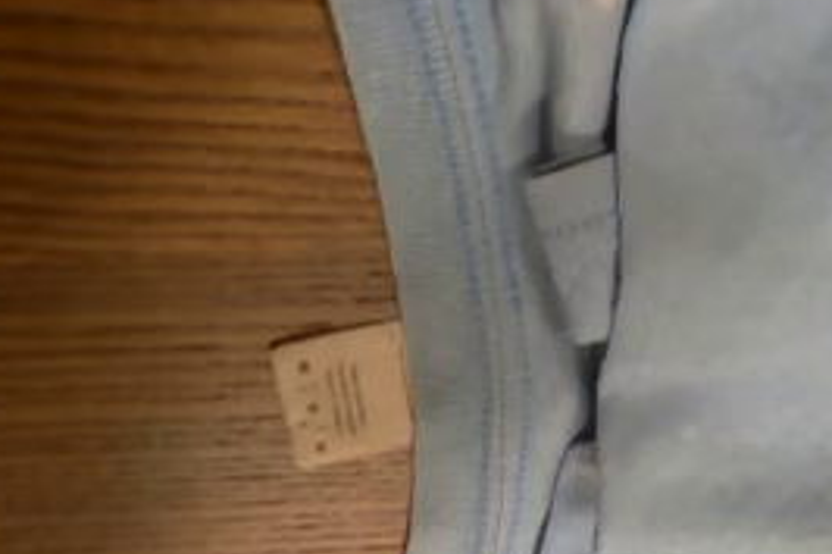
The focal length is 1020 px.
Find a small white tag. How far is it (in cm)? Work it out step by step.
Location: (345, 395)
Edge pixels: (280, 405), (407, 382)
Apparent span = √((407 - 280)² + (405 - 382)²) = 129 px
True span ≈ 2.3 cm
Distance from the camera = focal length · true span / apparent span = 1020 · 2.3 / 129 = 18.2 cm
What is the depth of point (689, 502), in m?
0.205
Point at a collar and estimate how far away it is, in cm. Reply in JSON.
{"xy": [461, 270], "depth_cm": 17.9}
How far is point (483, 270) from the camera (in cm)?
17.9
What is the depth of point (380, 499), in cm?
20.1
